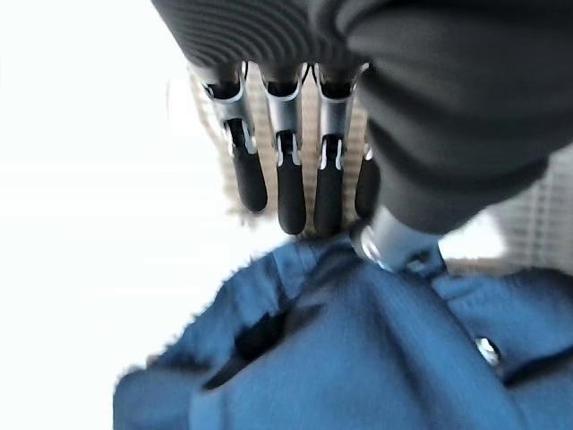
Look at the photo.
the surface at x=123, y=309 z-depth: 6.9 in
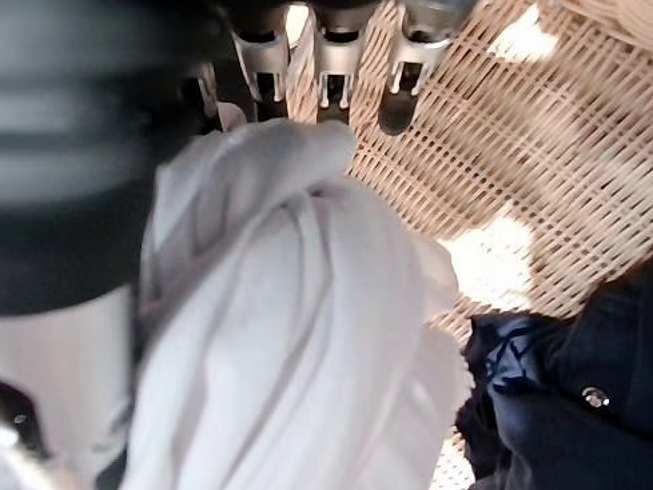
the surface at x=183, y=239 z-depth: 3.4 in
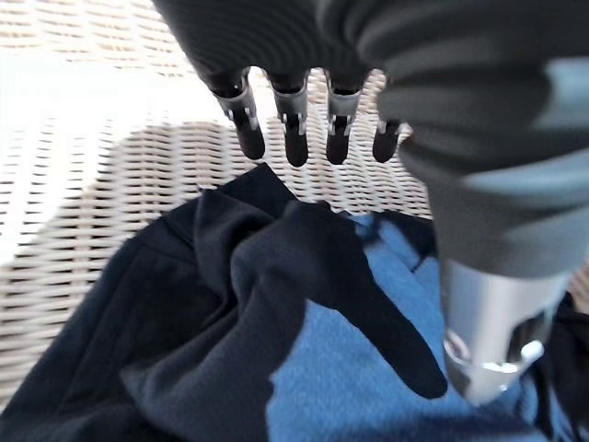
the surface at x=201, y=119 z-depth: 9.6 in
